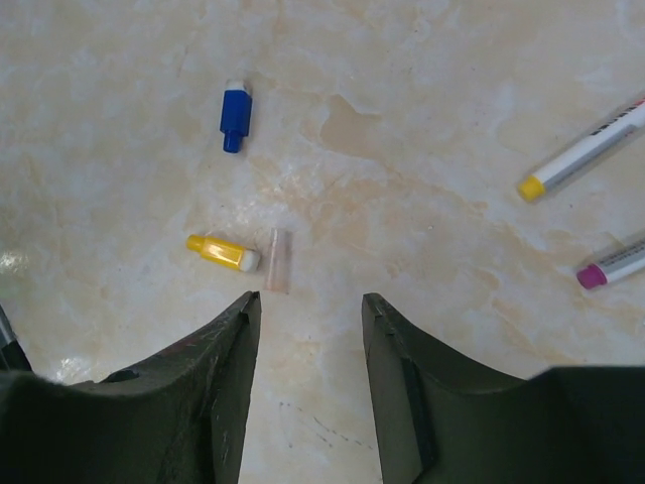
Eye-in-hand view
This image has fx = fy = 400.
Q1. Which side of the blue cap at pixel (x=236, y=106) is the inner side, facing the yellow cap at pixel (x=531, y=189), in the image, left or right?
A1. right

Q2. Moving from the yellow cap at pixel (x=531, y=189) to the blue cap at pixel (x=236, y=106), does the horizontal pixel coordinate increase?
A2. no

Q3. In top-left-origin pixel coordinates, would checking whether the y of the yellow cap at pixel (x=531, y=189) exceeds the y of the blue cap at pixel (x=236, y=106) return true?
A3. yes

